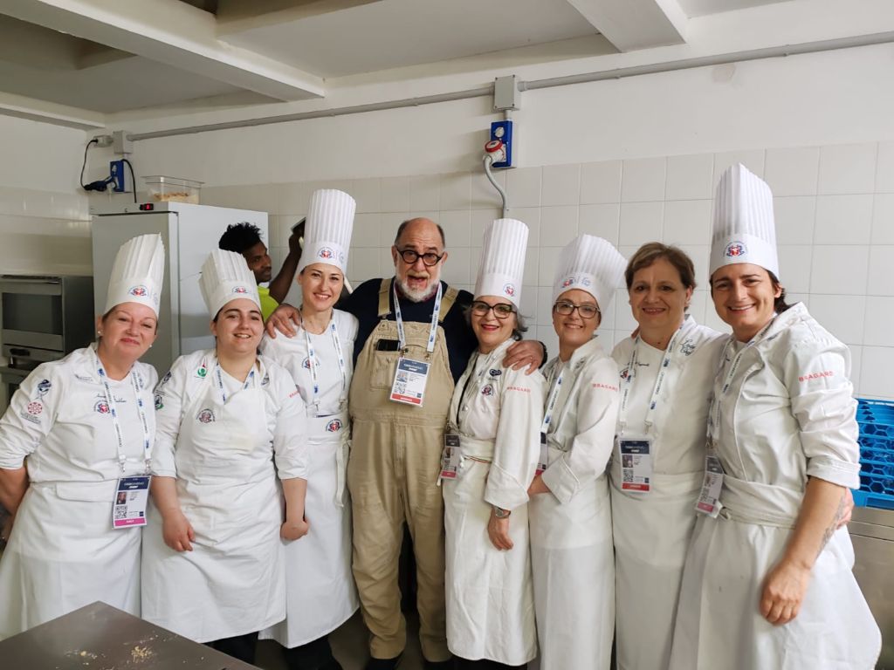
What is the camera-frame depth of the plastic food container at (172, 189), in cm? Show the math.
Edge pixels: (143, 181), (202, 184)
Real size across the line of sight ~ 32.4 cm
Size in the image = sqrt((202 - 143)**2 + (184 - 181)**2) = 59 px
Focal length ~ 630 px
Distance from the camera = focal length * real size / size in the image = 630 * 32.4 / 59 = 346.0 cm
